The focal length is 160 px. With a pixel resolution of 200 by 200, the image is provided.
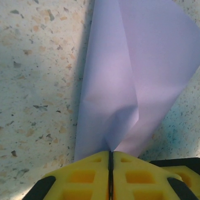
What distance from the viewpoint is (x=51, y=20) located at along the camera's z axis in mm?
76

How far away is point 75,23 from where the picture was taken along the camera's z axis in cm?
8.2

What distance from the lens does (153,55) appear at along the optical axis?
106 millimetres

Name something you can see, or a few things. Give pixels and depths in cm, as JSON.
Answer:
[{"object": "paper", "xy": [142, 62], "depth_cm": 10.2}]

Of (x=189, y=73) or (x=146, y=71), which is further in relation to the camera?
(x=189, y=73)

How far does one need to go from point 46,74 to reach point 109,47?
0.115ft

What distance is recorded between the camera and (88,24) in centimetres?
8.5

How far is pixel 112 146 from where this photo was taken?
0.096 m

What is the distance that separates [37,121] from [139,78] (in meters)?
0.066

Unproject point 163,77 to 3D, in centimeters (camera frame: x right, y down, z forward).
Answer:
(4.6, -1.7, 11.6)

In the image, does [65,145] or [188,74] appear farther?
[188,74]

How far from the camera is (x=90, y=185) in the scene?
5.7 centimetres

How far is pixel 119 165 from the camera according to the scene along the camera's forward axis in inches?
2.78

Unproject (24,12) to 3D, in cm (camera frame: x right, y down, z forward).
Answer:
(-3.2, -3.8, 7.1)

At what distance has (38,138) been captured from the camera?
86 millimetres

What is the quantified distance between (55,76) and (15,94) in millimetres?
20

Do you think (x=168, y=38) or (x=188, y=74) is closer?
(x=168, y=38)

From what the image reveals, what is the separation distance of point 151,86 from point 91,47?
0.050 meters
